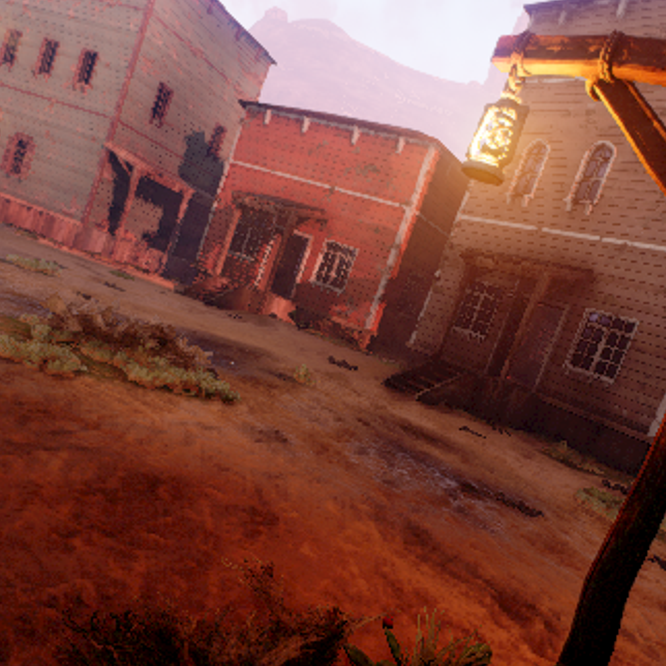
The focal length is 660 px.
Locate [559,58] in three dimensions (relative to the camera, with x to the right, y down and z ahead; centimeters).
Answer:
(110, -131, 330)

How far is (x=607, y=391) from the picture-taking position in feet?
48.6

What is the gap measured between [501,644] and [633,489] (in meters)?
1.51

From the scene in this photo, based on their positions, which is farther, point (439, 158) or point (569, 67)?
point (439, 158)

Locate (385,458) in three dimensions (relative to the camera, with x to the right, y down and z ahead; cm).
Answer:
(62, 147, 753)

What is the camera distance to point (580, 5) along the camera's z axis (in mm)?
18400

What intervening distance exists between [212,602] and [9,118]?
95.9 ft

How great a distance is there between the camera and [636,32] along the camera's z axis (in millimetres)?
16826

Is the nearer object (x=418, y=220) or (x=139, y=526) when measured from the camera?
(x=139, y=526)

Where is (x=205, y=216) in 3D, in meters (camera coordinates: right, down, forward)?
(-5.92, -5.34, 32.29)

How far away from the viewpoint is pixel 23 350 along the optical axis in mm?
6294

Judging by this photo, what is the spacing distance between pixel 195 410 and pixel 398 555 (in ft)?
9.50

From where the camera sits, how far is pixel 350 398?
11.0m

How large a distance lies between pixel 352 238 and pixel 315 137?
4.04 m

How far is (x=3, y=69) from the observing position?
28.1 meters

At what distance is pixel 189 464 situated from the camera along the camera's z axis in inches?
192

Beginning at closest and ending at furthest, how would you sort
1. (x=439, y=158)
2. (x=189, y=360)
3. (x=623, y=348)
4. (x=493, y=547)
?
(x=493, y=547), (x=189, y=360), (x=623, y=348), (x=439, y=158)

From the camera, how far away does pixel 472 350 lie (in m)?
18.1

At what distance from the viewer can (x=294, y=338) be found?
18.0 meters

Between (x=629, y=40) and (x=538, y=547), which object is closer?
(x=629, y=40)

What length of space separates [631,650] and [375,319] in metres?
17.5

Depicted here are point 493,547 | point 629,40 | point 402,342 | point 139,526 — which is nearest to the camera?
point 629,40

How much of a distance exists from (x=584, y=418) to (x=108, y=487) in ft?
44.1
